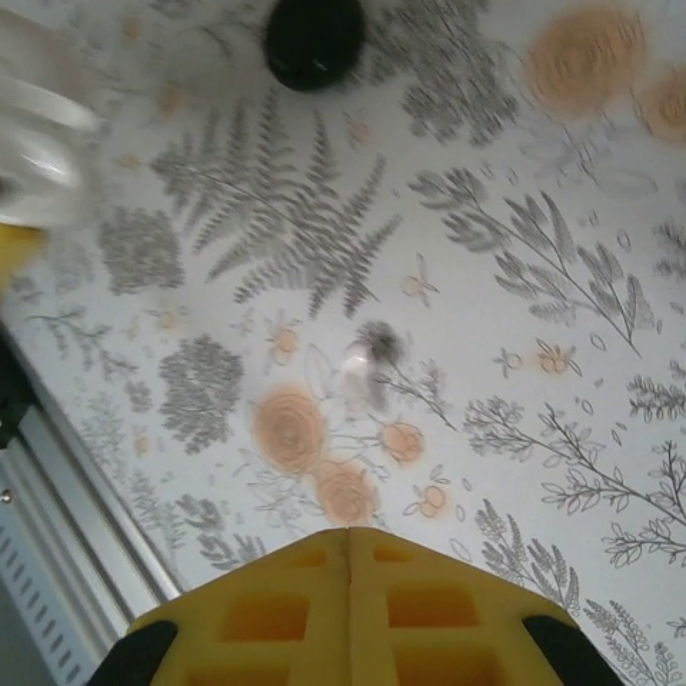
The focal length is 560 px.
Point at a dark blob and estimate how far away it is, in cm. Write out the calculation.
Position in the image: (313, 36)
Endpoints: (265, 45), (360, 45)
Size in pixels = 360 - 265 = 95 px
True size ~ 4.4 cm
Depth = focal length * true size / size in pixels = 560 * 4.4 / 95 = 25.9 cm
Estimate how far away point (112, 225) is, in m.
0.329
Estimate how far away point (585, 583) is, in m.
0.201
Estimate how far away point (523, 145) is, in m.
0.214
